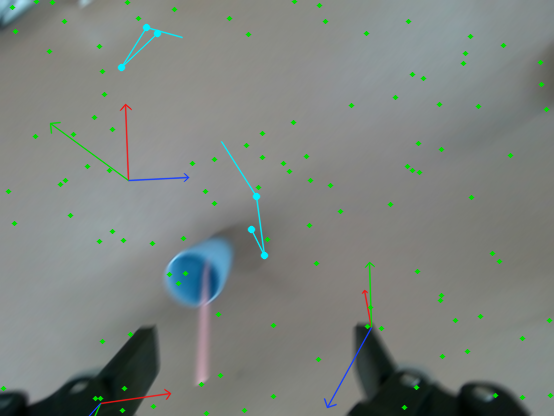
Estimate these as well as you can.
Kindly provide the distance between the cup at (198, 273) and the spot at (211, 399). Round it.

Approximately 11 inches.

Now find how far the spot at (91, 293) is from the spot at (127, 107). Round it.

Approximately 13 inches.

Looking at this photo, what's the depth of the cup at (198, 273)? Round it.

Approximately 21 inches.

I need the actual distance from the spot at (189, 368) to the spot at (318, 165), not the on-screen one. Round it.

Approximately 17 inches.

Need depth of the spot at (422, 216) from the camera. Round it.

Approximately 20 inches.

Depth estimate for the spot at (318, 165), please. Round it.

Approximately 20 inches.

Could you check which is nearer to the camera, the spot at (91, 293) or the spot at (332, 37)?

The spot at (332, 37).

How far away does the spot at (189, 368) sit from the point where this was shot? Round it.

Approximately 24 inches.

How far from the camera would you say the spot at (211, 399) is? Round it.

Approximately 24 inches.

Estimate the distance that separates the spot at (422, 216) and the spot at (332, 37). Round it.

Approximately 12 inches.

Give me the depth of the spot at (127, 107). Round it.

Approximately 20 inches.

